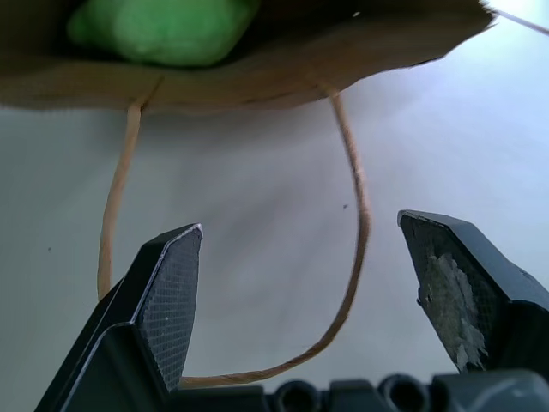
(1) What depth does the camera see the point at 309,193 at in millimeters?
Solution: 171 millimetres
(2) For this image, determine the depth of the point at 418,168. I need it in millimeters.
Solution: 177 millimetres
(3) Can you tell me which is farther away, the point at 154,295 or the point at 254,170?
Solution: the point at 254,170
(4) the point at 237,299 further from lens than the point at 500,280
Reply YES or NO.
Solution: YES
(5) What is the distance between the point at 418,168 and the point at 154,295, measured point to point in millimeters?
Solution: 153 millimetres
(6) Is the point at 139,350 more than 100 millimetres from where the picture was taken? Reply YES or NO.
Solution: NO
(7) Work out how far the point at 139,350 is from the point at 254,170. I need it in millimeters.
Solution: 129 millimetres
